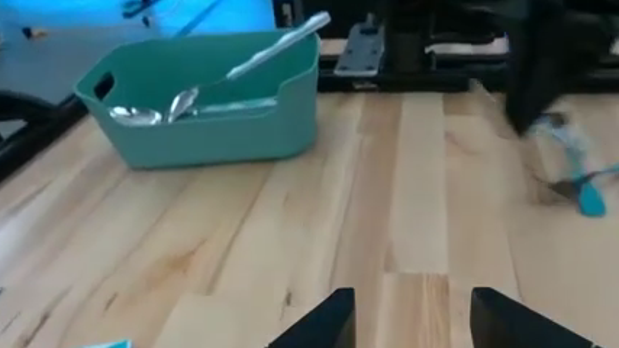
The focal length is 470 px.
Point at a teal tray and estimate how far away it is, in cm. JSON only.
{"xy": [152, 68], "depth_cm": 47.2}
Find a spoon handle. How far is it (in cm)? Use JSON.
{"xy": [316, 22], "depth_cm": 45.5}
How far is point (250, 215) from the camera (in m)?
0.369
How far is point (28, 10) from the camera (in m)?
3.806
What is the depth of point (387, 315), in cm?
28.6
